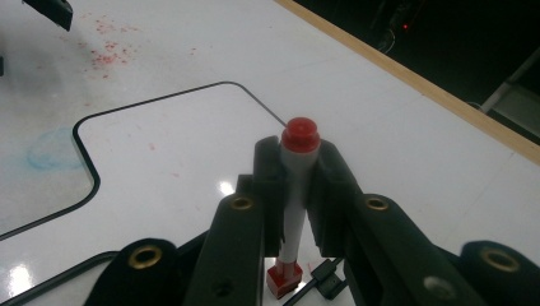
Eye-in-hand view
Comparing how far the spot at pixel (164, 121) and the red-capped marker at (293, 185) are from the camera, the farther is the spot at pixel (164, 121).
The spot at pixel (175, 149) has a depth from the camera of 8.5 inches.
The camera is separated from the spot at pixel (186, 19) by 15.4 inches.
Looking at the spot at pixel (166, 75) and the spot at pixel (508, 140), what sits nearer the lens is the spot at pixel (166, 75).
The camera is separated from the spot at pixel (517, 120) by 51.7 inches.
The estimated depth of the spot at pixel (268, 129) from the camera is 10.1 inches.
